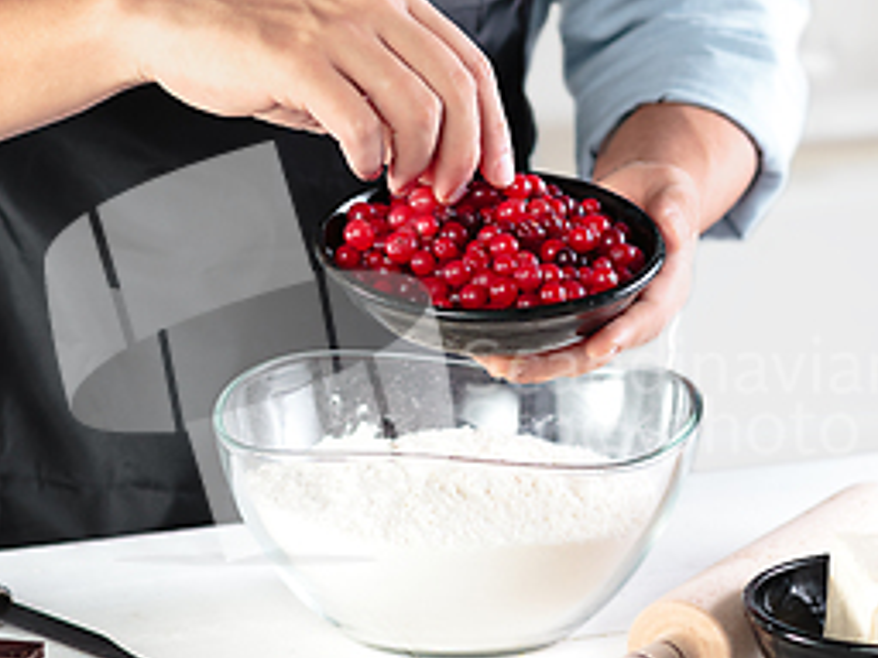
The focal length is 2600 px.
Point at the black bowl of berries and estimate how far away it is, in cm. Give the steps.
Location: (492, 262)
Opposite edges: (324, 262), (663, 258)
Size in the image = sqrt((663 - 324)^2 + (262 - 258)^2) = 339 px
Actual size: about 15.3 cm
Distance = focal length * actual size / size in the image = 2600 * 15.3 / 339 = 117.3 cm
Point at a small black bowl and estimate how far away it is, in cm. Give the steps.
Location: (509, 323)
Opposite edges: (351, 296), (653, 275)
Size in the image = sqrt((653 - 351)^2 + (296 - 275)^2) = 303 px
Actual size: about 13.5 cm
Distance = focal length * actual size / size in the image = 2600 * 13.5 / 303 = 115.8 cm
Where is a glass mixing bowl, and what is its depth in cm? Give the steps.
Location: (454, 491)
Opposite edges: (231, 484), (673, 498)
Size in the image = sqrt((673 - 231)^2 + (498 - 484)^2) = 442 px
Actual size: about 19.2 cm
Distance = focal length * actual size / size in the image = 2600 * 19.2 / 442 = 112.9 cm
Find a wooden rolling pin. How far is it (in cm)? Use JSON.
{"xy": [715, 604], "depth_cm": 110.1}
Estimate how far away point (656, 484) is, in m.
1.123
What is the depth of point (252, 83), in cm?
114.4
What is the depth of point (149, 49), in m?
1.164
